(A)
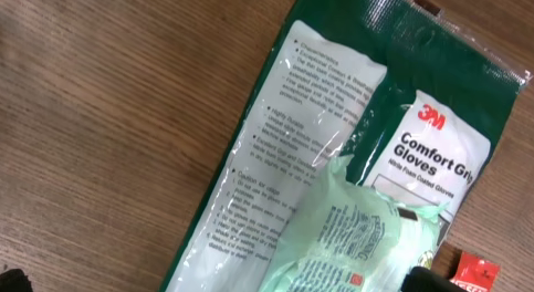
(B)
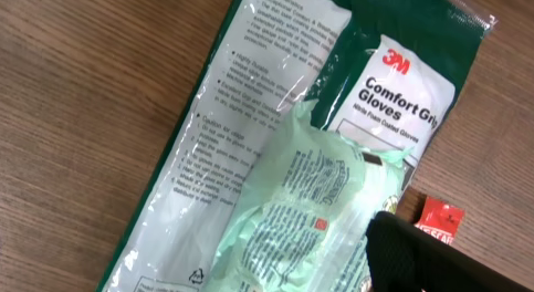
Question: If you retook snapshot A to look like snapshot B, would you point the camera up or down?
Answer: down

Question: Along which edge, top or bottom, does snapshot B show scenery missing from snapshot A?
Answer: bottom

